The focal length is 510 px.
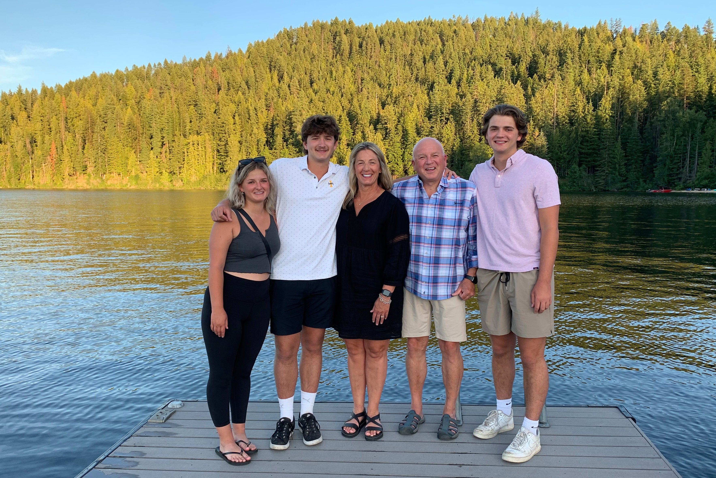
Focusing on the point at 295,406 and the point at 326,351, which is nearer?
the point at 295,406

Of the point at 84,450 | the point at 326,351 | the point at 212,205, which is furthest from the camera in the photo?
the point at 212,205

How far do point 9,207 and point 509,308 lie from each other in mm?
58091

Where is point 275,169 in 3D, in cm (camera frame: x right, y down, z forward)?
(-66, -56, 409)

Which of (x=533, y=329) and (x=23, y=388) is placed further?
(x=23, y=388)

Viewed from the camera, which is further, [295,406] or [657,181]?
[657,181]

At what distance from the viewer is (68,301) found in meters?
13.1

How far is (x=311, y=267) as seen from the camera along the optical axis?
3.94 m

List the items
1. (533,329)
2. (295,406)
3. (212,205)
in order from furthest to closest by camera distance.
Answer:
(212,205) → (295,406) → (533,329)

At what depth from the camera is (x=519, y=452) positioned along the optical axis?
3.62 meters

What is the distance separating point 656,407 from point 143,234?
26829 millimetres

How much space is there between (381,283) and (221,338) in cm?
129

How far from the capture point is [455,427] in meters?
4.05

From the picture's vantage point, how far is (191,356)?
891 cm

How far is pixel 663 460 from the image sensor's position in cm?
363

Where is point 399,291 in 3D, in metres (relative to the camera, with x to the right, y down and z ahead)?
(0.33, 0.43, 4.09)

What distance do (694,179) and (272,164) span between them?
270 feet

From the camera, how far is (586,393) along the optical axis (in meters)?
7.28

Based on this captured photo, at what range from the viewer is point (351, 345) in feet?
13.7

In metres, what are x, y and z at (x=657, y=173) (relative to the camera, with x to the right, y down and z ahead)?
(43.59, -9.56, 73.62)

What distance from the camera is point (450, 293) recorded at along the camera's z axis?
4070mm

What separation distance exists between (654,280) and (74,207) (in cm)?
4903

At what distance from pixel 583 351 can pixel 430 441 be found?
6.24 m
